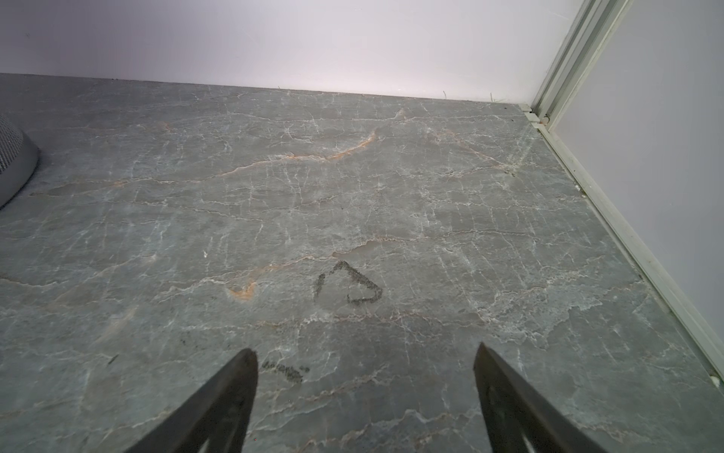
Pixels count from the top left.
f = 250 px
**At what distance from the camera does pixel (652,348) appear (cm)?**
16.5 cm.

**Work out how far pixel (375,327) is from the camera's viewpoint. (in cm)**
16.9 cm.

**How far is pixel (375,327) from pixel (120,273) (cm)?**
19.1 cm.

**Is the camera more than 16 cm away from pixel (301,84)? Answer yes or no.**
Yes.

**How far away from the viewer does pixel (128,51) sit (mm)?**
376 mm.

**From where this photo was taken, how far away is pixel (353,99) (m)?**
0.371 m.

